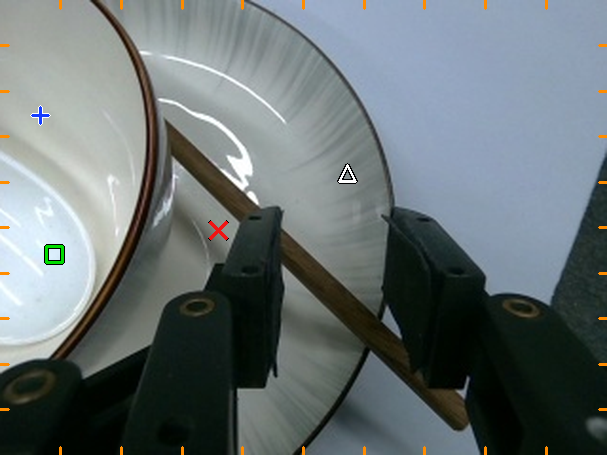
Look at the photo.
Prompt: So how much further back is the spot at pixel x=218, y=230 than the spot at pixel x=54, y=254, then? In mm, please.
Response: Around 31 millimeters deeper.

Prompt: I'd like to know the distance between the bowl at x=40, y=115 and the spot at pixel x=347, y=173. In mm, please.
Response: Roughly 100 millimeters.

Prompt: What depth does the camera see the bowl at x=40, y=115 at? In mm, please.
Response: Approximately 128 millimeters.

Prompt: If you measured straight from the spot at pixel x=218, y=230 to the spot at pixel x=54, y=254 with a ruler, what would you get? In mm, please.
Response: Around 51 millimeters, point to point.

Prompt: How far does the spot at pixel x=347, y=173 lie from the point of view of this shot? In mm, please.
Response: 140 millimeters, roughly.

